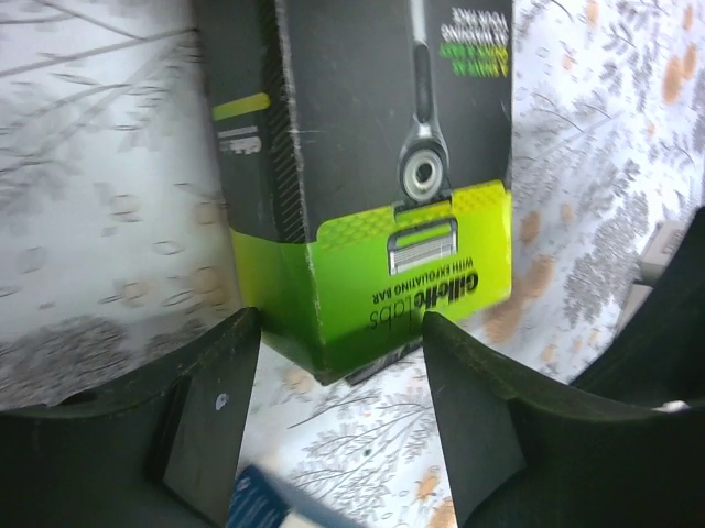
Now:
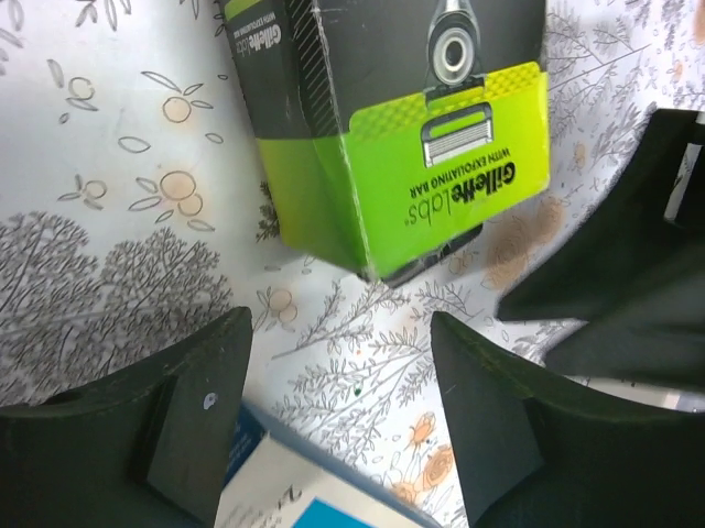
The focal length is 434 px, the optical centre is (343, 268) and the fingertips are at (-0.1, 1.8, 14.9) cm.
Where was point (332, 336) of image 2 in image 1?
[343, 402]
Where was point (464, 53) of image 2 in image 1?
[433, 173]
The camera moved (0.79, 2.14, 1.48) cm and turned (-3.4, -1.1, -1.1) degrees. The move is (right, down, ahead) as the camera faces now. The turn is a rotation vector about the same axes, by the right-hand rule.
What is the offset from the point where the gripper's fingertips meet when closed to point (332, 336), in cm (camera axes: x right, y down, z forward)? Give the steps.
In image 1: (343, 402)
Lens distortion: small
With the camera's turn undone = (343, 402) rotated by (3.4, 1.1, 1.1) degrees = (349, 374)
Shift in y = 374 - 336 = 38 px
Pixels from centre = 374 - 268 = 106 px
Depth = (focal length * move down - pixels from centre * move ahead) / shift = (434 * 2.14 - 106 * 1.48) / 38 = (928.76 - 156.88) / 38 = 771.88 / 38 = 20.3 cm
Right of the camera = (x - centre x) * depth / focal length = (332 - 343) * 20.3 / 434 = -0.5 cm
Down from the camera = (y - centre y) * depth / focal length = (336 - 268) * 20.3 / 434 = 3.2 cm
From the fingertips = (right, down, depth) - fingertips = (-0.5, 3.2, 20.3) - (-0.1, 1.8, 14.9) = (-0.4, 1.4, 5.4) cm
Between the fingers? no
